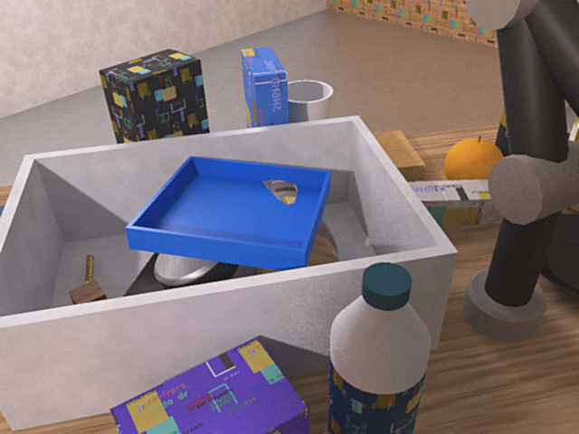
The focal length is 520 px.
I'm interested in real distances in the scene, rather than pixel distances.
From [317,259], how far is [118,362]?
0.203 meters

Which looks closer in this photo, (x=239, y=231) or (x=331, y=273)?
(x=331, y=273)

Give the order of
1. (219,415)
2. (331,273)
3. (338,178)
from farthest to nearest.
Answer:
(338,178) > (331,273) > (219,415)

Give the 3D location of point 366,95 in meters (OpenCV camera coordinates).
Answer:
(0.394, -0.620, 2.664)

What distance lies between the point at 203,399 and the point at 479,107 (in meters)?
2.448

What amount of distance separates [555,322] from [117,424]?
41.5cm

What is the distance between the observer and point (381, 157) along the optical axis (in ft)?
1.797

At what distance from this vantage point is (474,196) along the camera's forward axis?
628 mm

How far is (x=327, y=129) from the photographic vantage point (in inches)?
24.37

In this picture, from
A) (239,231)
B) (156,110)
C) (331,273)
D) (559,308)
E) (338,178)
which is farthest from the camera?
(338,178)

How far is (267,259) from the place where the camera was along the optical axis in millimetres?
441

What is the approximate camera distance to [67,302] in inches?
21.76

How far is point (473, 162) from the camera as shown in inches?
25.86

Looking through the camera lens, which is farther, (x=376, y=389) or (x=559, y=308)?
(x=559, y=308)

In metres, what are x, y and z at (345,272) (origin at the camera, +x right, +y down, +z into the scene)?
(0.044, 0.044, 0.411)

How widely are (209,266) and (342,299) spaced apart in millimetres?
143

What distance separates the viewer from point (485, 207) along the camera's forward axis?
0.630 metres

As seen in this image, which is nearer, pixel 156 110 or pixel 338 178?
pixel 156 110

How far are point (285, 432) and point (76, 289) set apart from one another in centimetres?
27.6

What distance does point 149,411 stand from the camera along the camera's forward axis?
1.221 ft

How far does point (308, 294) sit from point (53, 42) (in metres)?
2.648

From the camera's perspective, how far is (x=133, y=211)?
628mm

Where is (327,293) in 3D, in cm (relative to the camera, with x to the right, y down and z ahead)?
(3.1, 6.1, 42.1)
